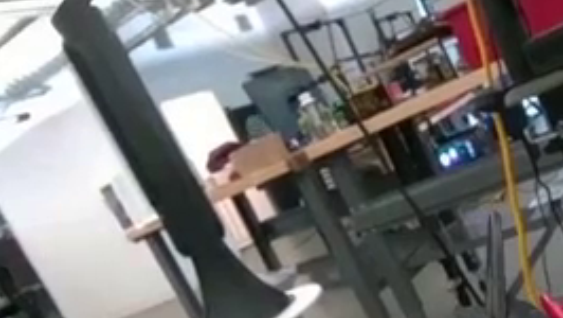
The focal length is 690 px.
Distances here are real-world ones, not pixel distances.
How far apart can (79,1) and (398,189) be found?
1.29 meters

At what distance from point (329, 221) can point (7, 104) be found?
3790 mm

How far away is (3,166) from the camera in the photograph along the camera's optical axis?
5732mm

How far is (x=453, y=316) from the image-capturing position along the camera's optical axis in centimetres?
290.1

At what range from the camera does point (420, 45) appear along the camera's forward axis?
2.30 m

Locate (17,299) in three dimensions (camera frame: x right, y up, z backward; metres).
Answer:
(-0.874, -0.489, -2.563)

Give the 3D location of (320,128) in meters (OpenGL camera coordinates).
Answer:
(0.158, 0.113, -2.627)

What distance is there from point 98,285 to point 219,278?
13.133 ft

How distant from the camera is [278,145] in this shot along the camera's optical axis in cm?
271.1

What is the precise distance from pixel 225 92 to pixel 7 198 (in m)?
1.82

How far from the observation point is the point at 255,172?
268.7cm

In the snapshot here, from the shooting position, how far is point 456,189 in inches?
94.19

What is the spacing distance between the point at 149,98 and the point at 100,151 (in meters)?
3.89

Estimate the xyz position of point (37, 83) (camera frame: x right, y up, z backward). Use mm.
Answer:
(-1770, 545, -5742)

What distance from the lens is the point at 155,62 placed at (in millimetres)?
5361

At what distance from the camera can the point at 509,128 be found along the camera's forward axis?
98.8cm

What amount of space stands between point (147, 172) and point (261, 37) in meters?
3.70

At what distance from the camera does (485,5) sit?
3.169 feet
